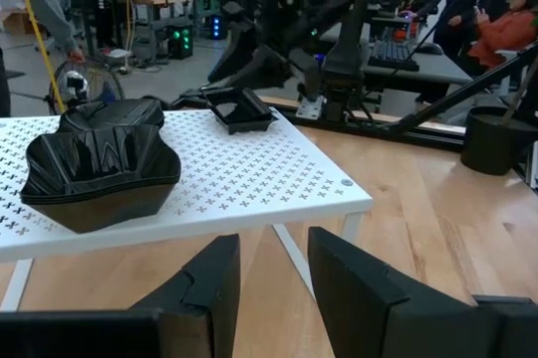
1. Give the depth of the wavy plate relative to the camera. I need it in centimeters. Digits only.
23.6
2. Can the hand, opened 4.3 centimeters, get around the wavy plate?
No.
